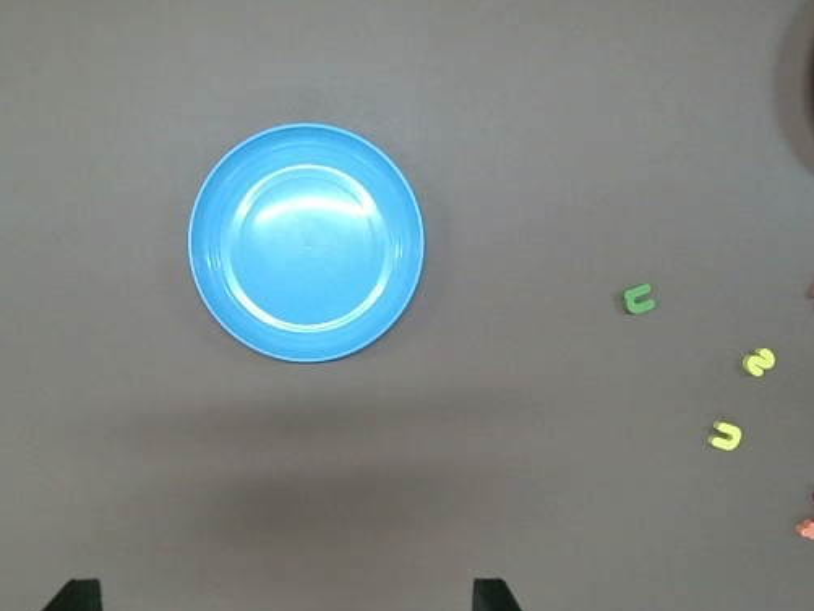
As shown by the wrist cam, the gripper reaches the blue plate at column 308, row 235 in aim by moving up.
The approach depth from the fingertips to the blue plate is about 15.5 inches.
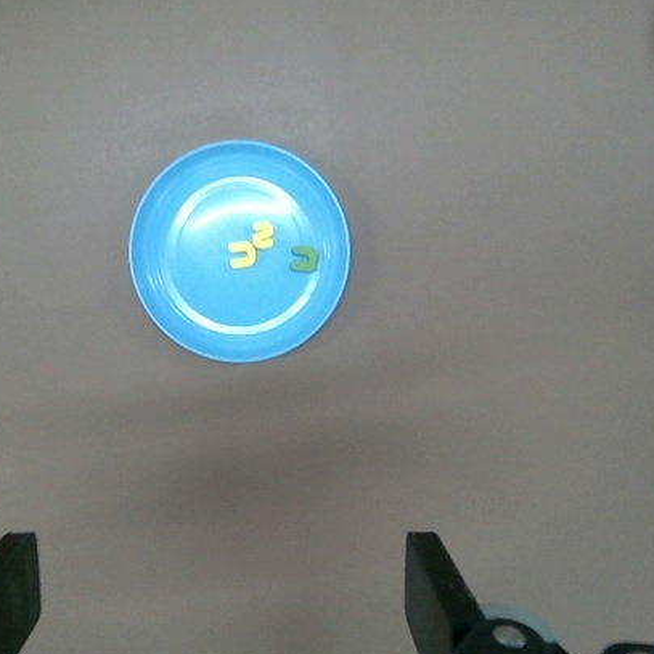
As shown by the wrist cam, the gripper reaches the blue plate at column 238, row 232 in aim by moving up.
The approach depth from the fingertips to the blue plate is about 16.6 inches.
